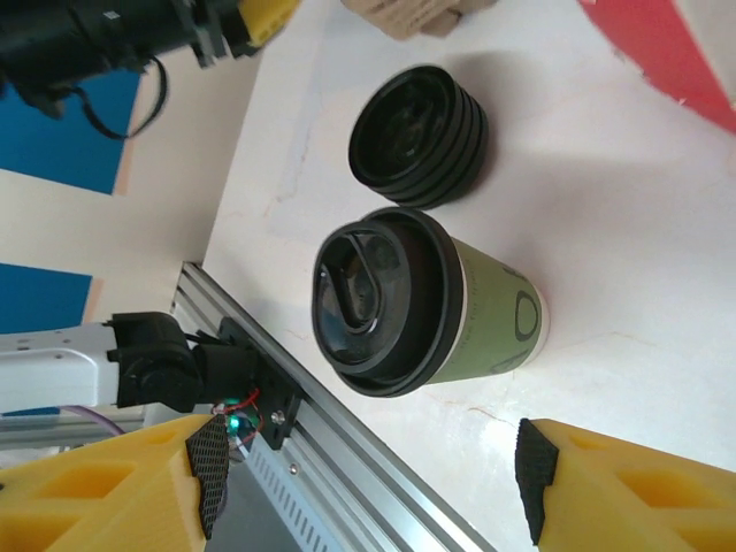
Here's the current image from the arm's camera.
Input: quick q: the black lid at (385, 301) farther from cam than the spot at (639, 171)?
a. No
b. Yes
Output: a.
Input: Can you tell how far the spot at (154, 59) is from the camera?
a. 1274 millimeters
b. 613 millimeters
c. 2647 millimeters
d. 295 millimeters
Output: d.
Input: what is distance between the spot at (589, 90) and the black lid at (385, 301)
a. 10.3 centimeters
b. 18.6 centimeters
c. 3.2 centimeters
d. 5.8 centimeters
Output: b.
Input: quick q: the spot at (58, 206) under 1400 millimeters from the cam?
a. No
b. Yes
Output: b.
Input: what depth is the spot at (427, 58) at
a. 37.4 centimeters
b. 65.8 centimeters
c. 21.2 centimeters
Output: a.
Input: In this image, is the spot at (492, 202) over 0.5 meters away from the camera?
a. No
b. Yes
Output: a.
